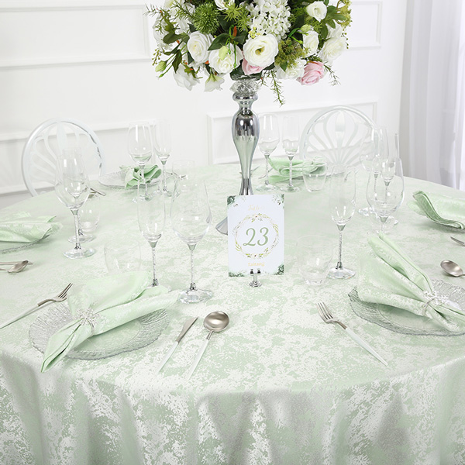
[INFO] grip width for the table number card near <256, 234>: 0.11 m
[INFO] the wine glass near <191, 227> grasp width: 0.07 m
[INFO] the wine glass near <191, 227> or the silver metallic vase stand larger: the silver metallic vase stand
